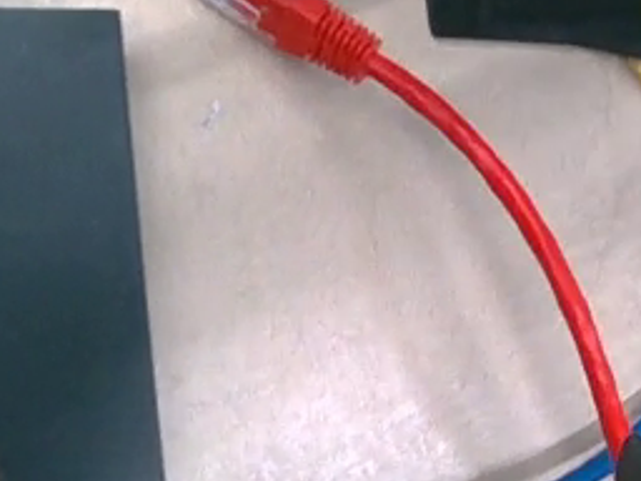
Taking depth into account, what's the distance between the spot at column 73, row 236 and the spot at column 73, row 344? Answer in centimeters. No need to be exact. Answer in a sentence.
The segment joining the spot at column 73, row 236 and the spot at column 73, row 344 has a length of 2 cm.
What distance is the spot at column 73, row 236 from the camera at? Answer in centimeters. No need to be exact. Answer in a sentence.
The distance between the lens and the spot at column 73, row 236 is 21 cm.
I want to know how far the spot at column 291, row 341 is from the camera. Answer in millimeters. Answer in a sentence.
From the lens, the spot at column 291, row 341 is about 256 mm away.
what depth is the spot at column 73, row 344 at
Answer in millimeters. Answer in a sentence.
The camera is separated from the spot at column 73, row 344 by 210 mm.
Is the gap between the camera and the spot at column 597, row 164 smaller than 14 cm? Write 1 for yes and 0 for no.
0
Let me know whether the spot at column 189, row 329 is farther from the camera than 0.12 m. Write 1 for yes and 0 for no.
1
